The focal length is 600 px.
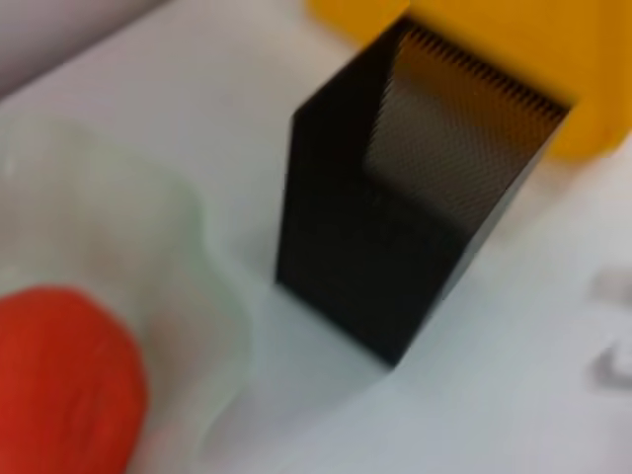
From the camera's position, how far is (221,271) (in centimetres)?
28.4

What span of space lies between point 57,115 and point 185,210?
11.7 cm

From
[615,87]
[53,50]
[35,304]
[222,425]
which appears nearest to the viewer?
[35,304]

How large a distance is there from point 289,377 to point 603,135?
198 millimetres

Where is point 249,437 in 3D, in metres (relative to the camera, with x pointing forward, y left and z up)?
(0.246, 0.024, -0.081)

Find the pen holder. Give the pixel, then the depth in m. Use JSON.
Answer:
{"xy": [395, 227], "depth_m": 0.207}

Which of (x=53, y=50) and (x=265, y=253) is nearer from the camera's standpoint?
(x=265, y=253)

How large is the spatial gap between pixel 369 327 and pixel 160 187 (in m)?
0.109

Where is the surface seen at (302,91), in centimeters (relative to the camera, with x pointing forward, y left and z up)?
(34.9, 0.4, 8.6)

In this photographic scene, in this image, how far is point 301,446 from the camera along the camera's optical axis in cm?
24.6

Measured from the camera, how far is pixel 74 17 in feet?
1.154

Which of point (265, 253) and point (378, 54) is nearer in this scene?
point (378, 54)

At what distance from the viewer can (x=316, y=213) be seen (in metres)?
0.232

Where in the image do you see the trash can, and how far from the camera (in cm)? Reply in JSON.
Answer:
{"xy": [553, 50], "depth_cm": 29.3}

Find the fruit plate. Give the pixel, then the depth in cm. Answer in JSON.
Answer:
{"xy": [188, 247], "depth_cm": 25.9}

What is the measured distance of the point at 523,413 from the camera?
263 millimetres

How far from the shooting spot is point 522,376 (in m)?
0.271

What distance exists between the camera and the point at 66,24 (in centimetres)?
35.1

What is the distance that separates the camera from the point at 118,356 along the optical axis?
217mm

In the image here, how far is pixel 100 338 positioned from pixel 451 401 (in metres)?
0.148
